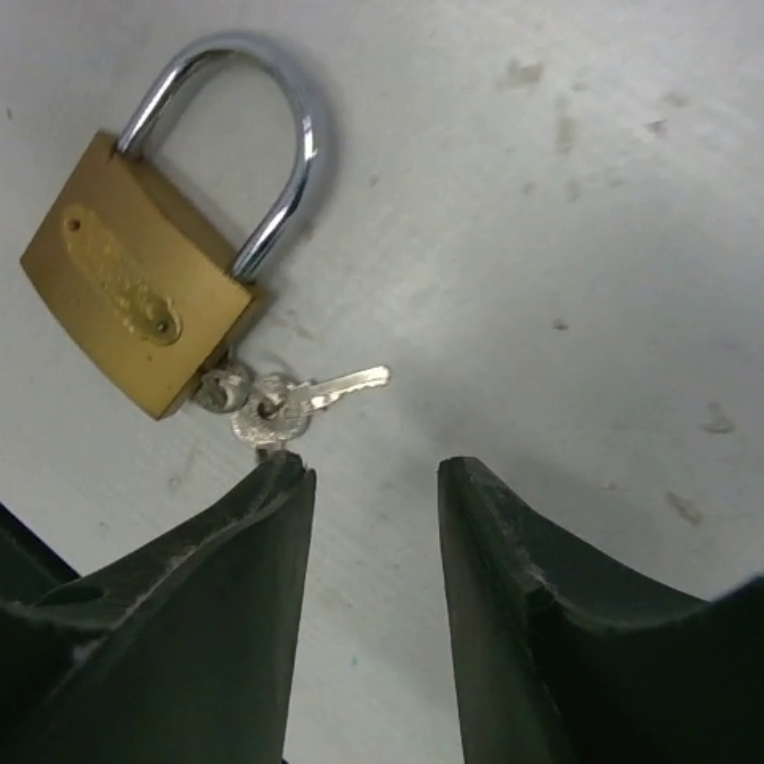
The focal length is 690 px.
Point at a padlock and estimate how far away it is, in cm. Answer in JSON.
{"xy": [140, 277], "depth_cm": 19.1}
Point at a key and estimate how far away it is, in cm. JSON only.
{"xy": [271, 420], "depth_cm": 20.5}
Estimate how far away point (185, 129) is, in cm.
19.3
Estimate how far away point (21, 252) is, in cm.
22.1
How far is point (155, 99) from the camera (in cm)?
18.9
